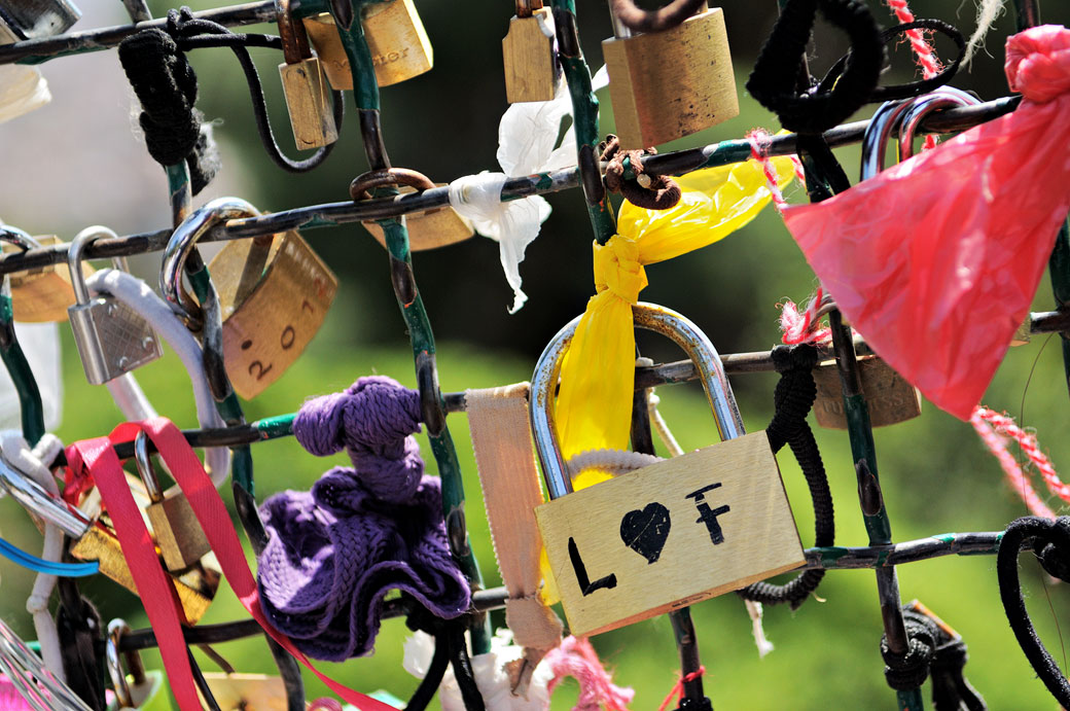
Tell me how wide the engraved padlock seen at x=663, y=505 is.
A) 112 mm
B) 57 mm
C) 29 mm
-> B)
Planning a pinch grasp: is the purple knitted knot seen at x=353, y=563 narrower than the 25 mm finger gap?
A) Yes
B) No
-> B)
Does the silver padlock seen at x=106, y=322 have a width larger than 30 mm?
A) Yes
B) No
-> B)
